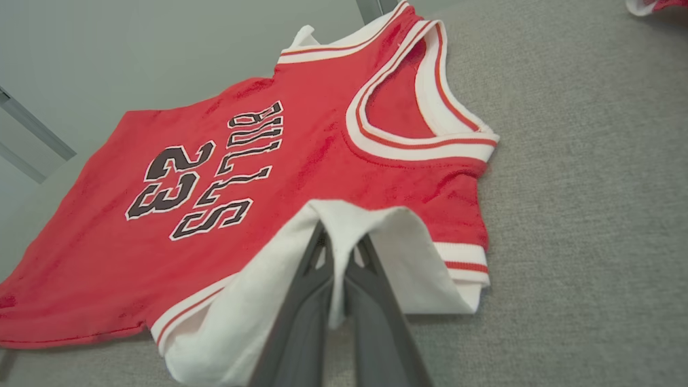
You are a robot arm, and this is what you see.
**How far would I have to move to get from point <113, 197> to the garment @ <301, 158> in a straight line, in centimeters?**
around 19.7 cm

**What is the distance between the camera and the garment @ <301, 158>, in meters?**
around 0.231 m

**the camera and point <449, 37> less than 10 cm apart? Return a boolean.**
false

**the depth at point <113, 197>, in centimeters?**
around 29.8 cm

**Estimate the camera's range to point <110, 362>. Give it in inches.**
around 7.4 in

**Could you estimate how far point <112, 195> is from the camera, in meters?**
around 0.303 m

